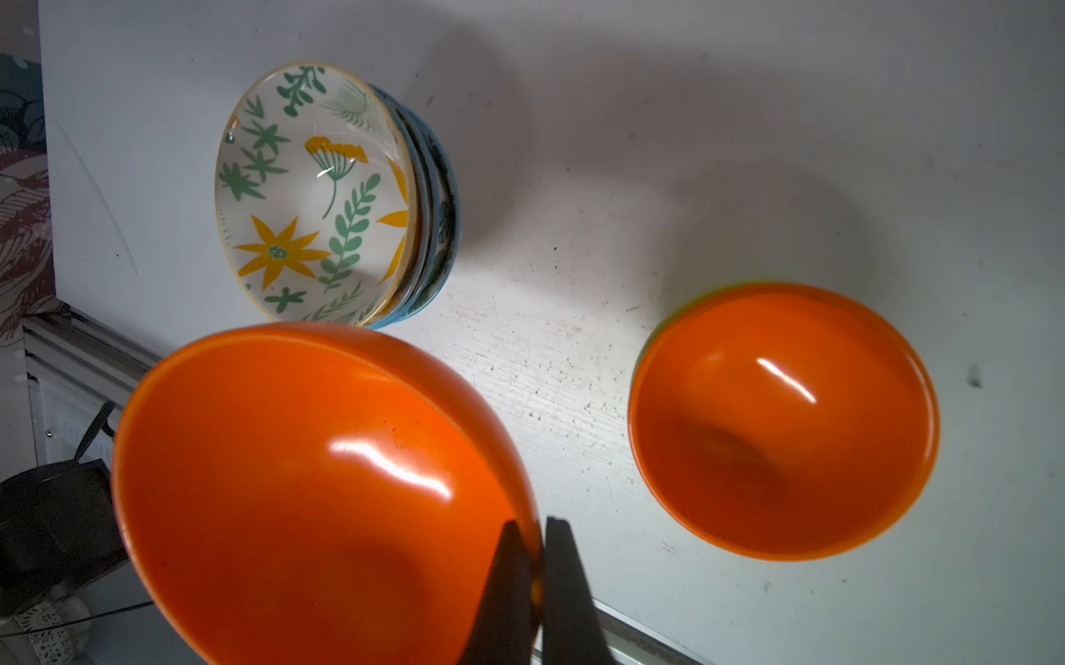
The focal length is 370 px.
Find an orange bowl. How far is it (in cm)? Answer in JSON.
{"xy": [785, 417], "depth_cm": 19.8}
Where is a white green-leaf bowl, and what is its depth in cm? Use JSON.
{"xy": [316, 185], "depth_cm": 21.2}
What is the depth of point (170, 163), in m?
0.32
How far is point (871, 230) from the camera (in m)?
0.19
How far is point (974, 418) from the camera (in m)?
0.19
